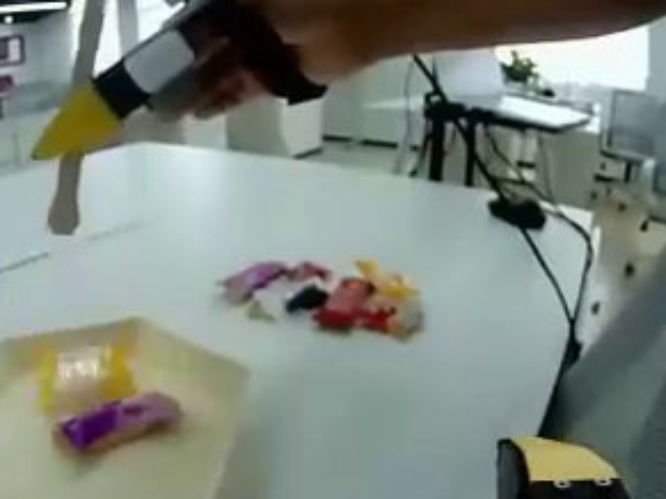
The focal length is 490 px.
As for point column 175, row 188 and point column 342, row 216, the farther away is point column 175, row 188.
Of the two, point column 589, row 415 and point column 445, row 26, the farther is point column 589, row 415.
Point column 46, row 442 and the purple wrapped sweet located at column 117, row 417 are 0.052 m apart.
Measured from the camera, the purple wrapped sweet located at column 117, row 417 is 0.267 m away.
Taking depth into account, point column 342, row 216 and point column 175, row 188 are 0.336 m apart.
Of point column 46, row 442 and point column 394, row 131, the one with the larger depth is point column 394, row 131.
